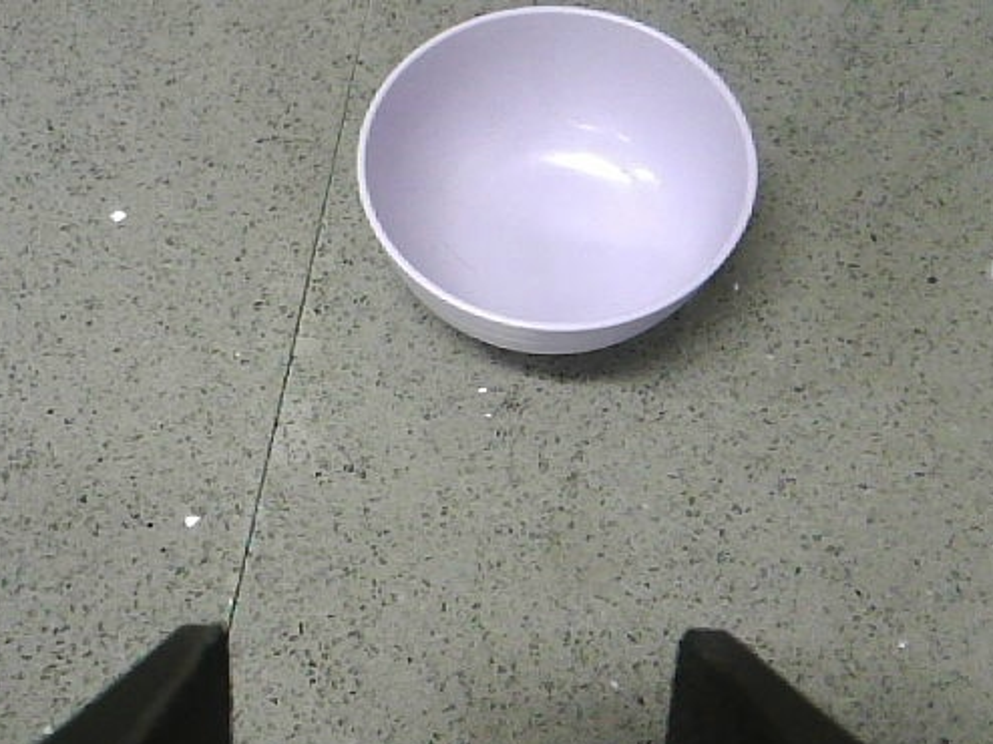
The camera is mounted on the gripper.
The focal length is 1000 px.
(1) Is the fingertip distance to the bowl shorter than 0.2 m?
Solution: No
